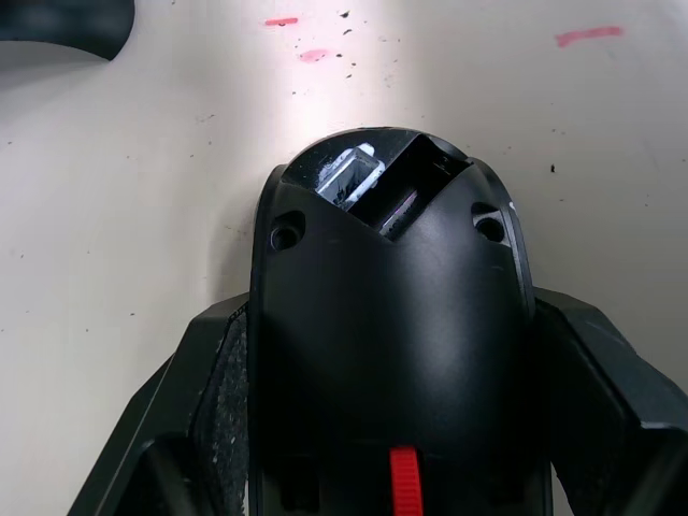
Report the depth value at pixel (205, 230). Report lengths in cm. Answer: 11.6 cm
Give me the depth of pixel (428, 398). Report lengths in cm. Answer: 7.4 cm
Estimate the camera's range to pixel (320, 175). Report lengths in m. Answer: 0.092 m
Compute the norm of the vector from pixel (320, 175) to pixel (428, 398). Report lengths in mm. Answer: 50 mm
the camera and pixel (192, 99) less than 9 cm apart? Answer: Nope
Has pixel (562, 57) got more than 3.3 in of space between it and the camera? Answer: Yep
